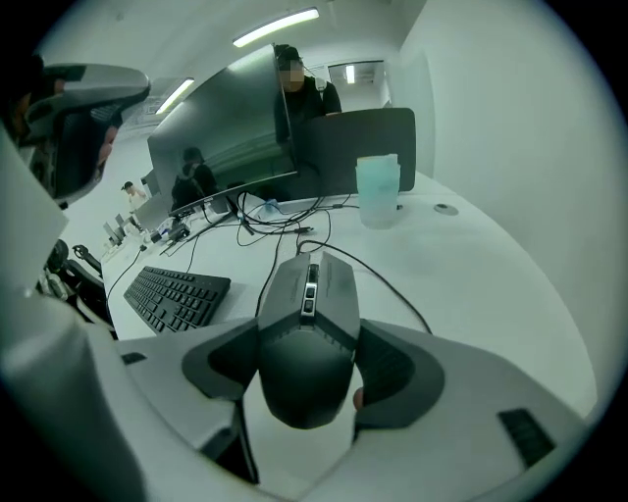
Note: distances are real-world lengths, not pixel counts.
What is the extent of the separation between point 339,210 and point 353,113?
26.7cm

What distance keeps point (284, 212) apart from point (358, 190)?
0.260 m

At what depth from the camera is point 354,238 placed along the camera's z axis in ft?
0.900

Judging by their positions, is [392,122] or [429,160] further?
[429,160]

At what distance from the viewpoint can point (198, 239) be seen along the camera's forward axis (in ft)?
1.471

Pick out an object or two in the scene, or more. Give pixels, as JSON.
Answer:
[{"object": "mouse", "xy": [308, 342]}]

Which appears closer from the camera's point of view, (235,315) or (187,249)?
(235,315)

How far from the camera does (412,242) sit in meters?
0.232

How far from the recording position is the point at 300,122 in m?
0.337

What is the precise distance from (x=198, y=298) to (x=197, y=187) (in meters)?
0.403

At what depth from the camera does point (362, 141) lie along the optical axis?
0.339 meters

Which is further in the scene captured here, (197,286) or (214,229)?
(214,229)

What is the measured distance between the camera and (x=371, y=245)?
0.249 m

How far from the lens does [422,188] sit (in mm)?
434

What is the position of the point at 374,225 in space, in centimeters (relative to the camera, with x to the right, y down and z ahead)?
(12.2, -4.5, 28.3)

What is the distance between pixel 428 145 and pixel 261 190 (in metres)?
2.119

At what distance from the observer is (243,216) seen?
0.406 m

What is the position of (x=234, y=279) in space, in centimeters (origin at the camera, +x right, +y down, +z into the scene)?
(-14.4, 5.7, 24.6)
